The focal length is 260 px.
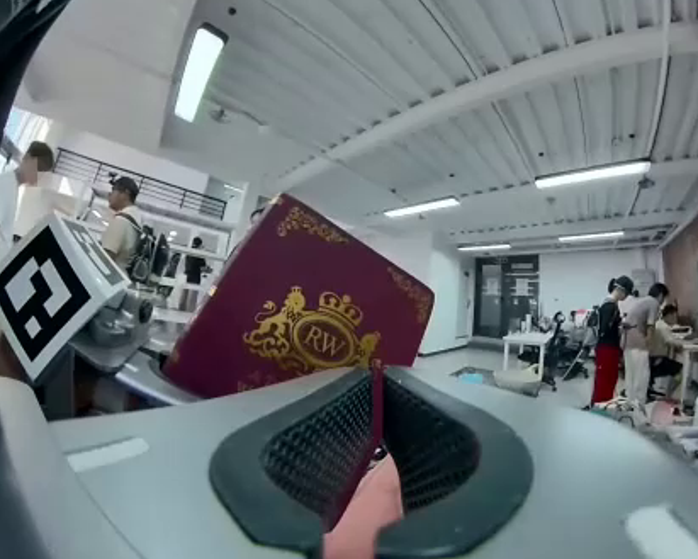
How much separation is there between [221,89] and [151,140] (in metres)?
1.590

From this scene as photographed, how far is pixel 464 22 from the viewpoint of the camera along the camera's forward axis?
1.048m

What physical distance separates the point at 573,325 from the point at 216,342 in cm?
566.4

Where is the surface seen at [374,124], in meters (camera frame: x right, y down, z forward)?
(0.240, -1.582, 2.333)

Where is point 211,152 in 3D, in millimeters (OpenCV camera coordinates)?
(-2092, -1816, 3329)

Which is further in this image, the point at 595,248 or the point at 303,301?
the point at 595,248

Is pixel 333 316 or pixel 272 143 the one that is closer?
pixel 333 316

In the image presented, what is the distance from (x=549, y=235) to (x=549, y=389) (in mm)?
2924

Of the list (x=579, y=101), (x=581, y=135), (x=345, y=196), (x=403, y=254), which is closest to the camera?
(x=579, y=101)

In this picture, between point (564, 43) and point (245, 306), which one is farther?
point (564, 43)

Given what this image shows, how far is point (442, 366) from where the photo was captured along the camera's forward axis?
4631 mm

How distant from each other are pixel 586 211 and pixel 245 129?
549.5 centimetres

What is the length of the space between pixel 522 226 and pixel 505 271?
3.465ft

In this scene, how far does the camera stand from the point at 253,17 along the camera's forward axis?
3.967 ft

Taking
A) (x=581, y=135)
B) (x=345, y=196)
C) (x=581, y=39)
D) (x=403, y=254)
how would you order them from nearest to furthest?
(x=581, y=39)
(x=581, y=135)
(x=345, y=196)
(x=403, y=254)

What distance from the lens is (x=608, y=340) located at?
1.859 m

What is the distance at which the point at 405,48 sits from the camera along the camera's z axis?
1.368 metres

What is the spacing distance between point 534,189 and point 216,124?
429.0 cm

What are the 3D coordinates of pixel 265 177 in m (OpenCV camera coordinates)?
(-1.438, -1.683, 4.057)

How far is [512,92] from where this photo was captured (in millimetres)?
1329

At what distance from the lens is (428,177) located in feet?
10.877

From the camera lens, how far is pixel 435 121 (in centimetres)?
186.6

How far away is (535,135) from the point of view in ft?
6.341
